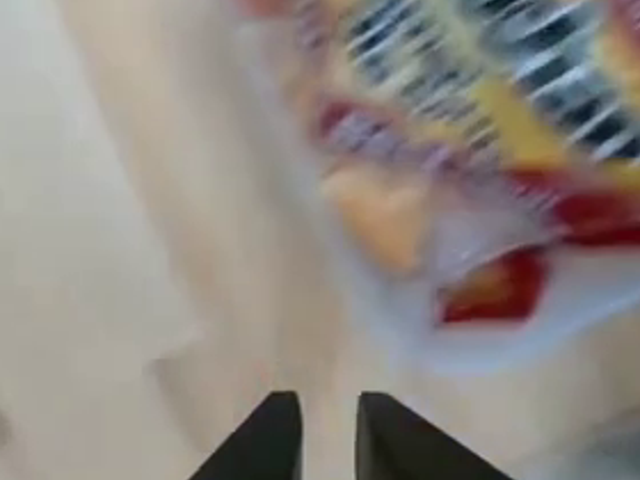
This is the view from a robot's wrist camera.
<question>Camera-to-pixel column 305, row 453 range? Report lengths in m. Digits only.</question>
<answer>0.237</answer>
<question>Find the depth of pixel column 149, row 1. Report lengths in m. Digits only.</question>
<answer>0.229</answer>
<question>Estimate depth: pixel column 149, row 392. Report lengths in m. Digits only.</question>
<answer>0.229</answer>
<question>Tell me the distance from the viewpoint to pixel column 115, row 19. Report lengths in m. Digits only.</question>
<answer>0.227</answer>
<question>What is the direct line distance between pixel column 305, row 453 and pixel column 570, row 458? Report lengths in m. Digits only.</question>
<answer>0.089</answer>
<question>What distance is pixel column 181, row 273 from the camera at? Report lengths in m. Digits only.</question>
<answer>0.231</answer>
